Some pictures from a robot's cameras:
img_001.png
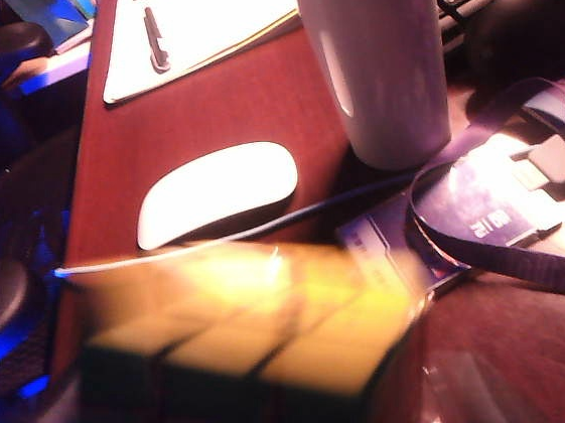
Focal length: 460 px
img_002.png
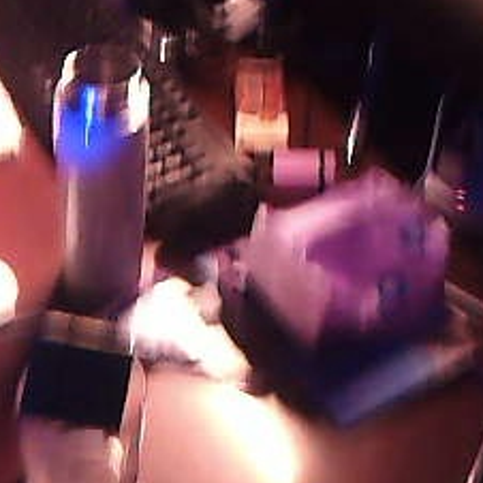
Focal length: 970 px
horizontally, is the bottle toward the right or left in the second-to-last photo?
right
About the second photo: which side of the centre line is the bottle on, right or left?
left
